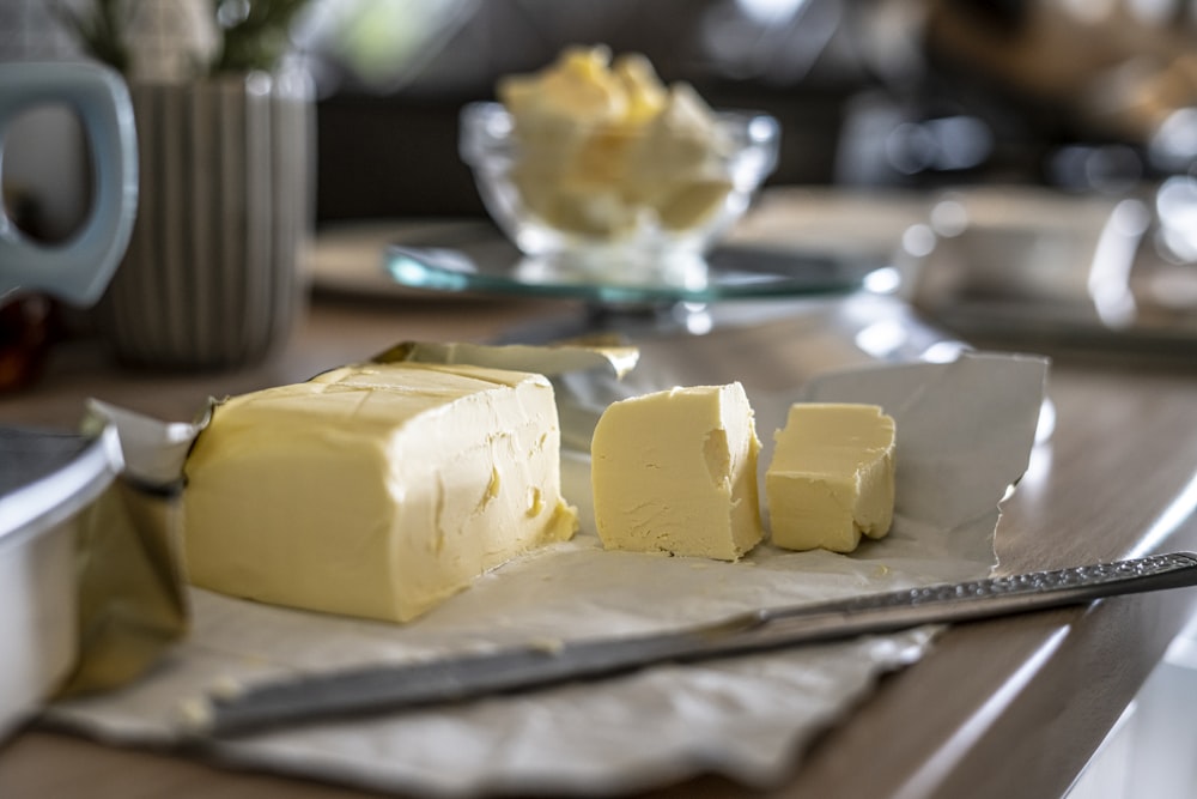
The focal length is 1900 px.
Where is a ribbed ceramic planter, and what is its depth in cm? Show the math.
Pixel: (214, 222)
Opposite edges: (183, 368), (250, 73)
Apparent size = √((250 - 183)² + (368 - 73)²) = 303 px
True size ≈ 10.8 cm
Distance = focal length × true size / apparent size = 1900 × 10.8 / 303 = 67.7 cm
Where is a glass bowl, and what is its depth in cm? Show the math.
Pixel: (618, 188)
Opposite edges: (477, 183), (754, 191)
Apparent size = √((754 - 477)² + (191 - 183)²) = 277 px
True size ≈ 11.0 cm
Distance = focal length × true size / apparent size = 1900 × 11.0 / 277 = 75.5 cm
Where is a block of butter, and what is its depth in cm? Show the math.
Pixel: (374, 485)
Opposite edges: (187, 521), (557, 453)
Apparent size = √((557 - 187)² + (521 - 453)²) = 376 px
True size ≈ 9.6 cm
Distance = focal length × true size / apparent size = 1900 × 9.6 / 376 = 48.5 cm
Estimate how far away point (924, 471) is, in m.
0.553
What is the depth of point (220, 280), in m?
0.683
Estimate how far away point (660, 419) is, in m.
0.516
